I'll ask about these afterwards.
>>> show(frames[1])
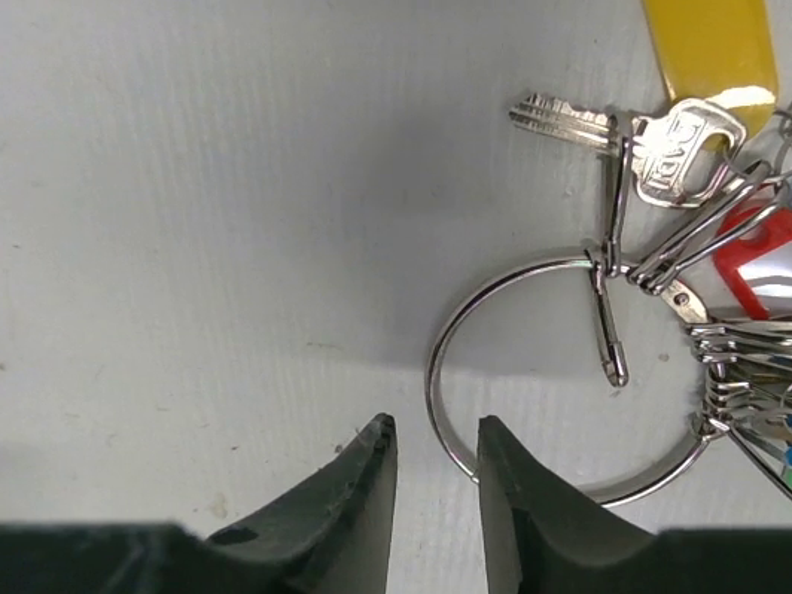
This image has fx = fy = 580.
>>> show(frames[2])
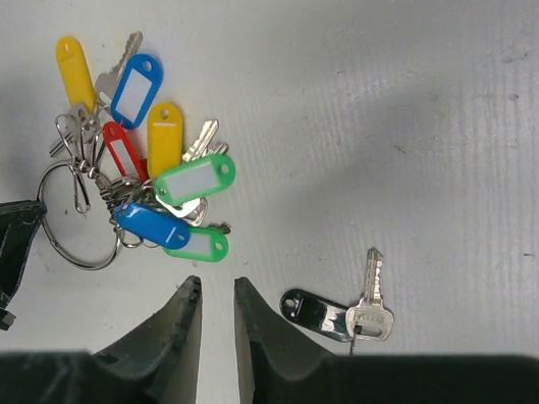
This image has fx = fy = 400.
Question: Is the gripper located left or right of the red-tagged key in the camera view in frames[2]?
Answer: right

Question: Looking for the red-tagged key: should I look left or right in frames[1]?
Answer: right

